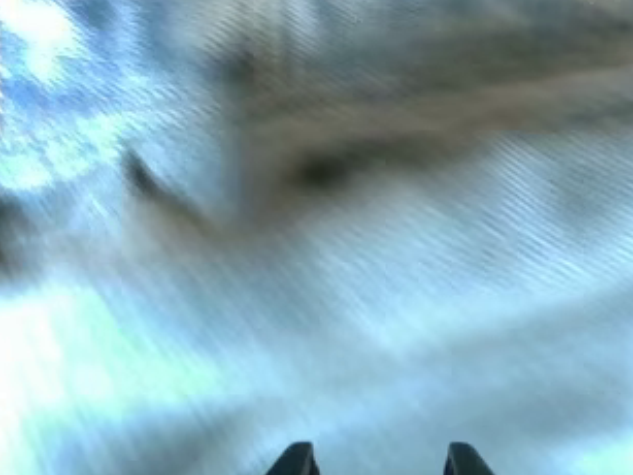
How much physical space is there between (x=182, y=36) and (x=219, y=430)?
83 mm

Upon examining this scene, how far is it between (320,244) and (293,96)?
3.2cm

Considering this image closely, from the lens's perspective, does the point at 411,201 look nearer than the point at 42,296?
No

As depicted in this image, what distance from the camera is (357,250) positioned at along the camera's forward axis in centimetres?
14.7

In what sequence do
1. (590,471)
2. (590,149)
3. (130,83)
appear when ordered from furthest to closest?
(590,471), (590,149), (130,83)

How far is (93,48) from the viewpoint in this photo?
115 millimetres

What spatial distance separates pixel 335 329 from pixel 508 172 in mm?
55

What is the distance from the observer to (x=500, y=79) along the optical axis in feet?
0.478

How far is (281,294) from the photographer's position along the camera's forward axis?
144 millimetres

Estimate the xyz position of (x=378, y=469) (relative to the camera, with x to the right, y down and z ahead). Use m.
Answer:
(0.016, 0.061, 0.174)

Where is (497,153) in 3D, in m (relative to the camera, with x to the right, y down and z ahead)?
(0.042, -0.019, 0.153)

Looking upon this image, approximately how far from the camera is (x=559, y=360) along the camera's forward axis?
187mm

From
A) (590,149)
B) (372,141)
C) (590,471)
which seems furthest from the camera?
(590,471)

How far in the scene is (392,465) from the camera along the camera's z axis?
0.176 meters

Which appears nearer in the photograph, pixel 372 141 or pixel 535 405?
pixel 372 141

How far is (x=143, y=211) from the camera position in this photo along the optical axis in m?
0.127

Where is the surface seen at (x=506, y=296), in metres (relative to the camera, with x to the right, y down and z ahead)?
(0.049, 0.015, 0.169)

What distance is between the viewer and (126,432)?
0.465 feet

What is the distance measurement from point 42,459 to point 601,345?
0.489 feet

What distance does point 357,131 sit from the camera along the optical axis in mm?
138

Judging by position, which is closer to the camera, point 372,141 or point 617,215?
point 372,141

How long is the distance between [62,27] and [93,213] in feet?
0.104

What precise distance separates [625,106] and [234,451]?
4.98 inches
